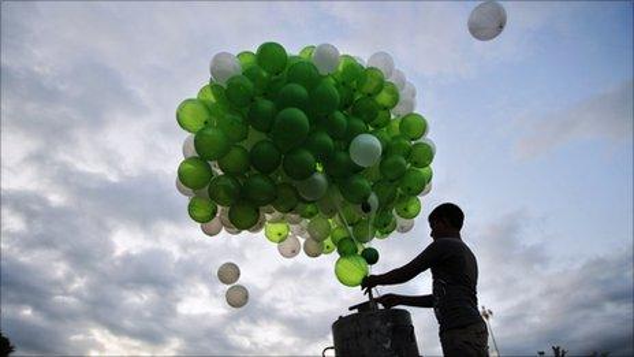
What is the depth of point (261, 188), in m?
3.96
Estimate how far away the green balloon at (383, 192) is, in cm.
451.6
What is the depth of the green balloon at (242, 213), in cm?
419.1
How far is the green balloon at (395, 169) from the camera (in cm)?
435.2
